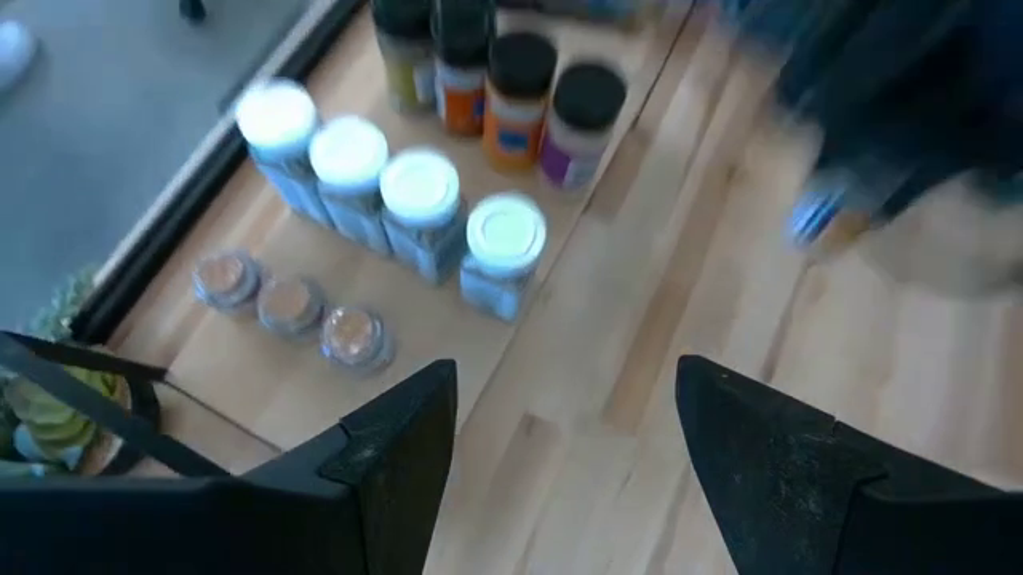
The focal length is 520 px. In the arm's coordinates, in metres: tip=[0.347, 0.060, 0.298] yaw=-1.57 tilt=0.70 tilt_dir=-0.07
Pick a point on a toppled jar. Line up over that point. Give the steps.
Toppled jar: pixel (357, 344)
Going straight down, the gripper lands at: (506, 454)
Gap right in the picture ≈ -0.095 m
Gap up in the picture ≈ 0.057 m
Picture right, in the arm's axes = (cos(yaw), sin(yaw)) = (cos(-1.57), sin(-1.57)) = (0.001, -1.000)
Picture up, in the arm's axes = (-sin(yaw), cos(yaw)) = (1.000, 0.001)
Move = gap right × picture right + gap up × picture up = -0.095 × (0.001, -1.000) + 0.057 × (1.000, 0.001) = (0.057, 0.095) m
New position = tip + move = (0.347, 0.060) + (0.057, 0.095) = (0.404, 0.155) m
Distance to move = √(0.057² + 0.095²) = 0.111 m
Lined up to begin with (within 0.02 m)? 0.111 ≥ 0.02, so no
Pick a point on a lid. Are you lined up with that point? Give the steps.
Lid: pixel (523, 55)
Going straight down, the gripper lands at: (506, 454)
Gap right in the picture ≈ 0.002 m
Gap up in the picture ≈ 0.228 m
Picture right, in the arm's axes = (cos(yaw), sin(yaw)) = (cos(-1.57), sin(-1.57)) = (0.001, -1.000)
Picture up, in the arm's axes = (-sin(yaw), cos(yaw)) = (1.000, 0.001)
Move = gap right × picture right + gap up × picture up = 0.002 × (0.001, -1.000) + 0.228 × (1.000, 0.001) = (0.228, -0.002) m
New position = tip + move = (0.347, 0.060) + (0.228, -0.002) = (0.575, 0.058) m
Distance to move = √(0.228² + (-0.002)²) = 0.228 m
Lined up (within 0.02 m)? 0.228 ≥ 0.02, so no
